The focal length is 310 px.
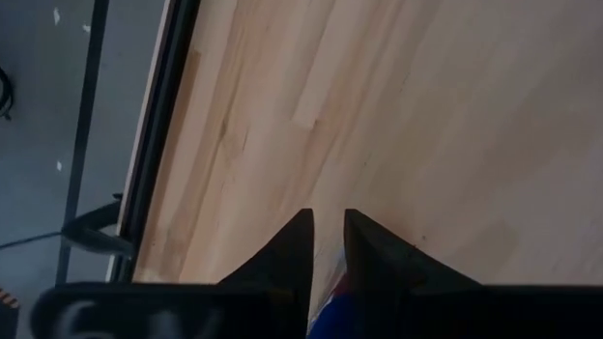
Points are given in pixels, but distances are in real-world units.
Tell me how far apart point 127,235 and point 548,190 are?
401 millimetres

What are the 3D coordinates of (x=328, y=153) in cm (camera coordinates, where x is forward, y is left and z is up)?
(30.4, -2.6, 1.6)

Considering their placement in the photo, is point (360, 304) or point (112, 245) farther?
point (112, 245)

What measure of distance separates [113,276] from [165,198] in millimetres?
120

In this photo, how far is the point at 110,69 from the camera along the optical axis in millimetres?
1307

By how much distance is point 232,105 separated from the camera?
321 millimetres

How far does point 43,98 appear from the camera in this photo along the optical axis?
1.440 m

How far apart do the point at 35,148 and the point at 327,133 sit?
1.799m

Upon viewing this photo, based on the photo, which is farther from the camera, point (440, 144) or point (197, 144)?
point (197, 144)

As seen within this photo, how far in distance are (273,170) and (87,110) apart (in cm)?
143.3

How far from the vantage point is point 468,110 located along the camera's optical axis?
13.2 centimetres

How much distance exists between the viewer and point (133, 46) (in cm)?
125.2

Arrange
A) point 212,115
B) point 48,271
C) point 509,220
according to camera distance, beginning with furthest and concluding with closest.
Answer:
point 48,271 > point 212,115 > point 509,220

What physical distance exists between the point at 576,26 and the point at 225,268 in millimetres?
362

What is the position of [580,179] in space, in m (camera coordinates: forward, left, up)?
(0.126, -0.115, -0.004)

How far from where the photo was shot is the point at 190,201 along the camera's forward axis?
0.362m

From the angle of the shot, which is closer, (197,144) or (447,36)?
(447,36)

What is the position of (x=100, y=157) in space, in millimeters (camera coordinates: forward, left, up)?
(1428, 920, 53)

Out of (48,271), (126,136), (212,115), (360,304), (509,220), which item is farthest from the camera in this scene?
(48,271)

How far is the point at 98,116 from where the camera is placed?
137.9 cm

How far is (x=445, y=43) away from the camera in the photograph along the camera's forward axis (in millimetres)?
130

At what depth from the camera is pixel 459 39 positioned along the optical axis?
12.8 cm

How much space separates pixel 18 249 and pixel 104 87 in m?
1.093
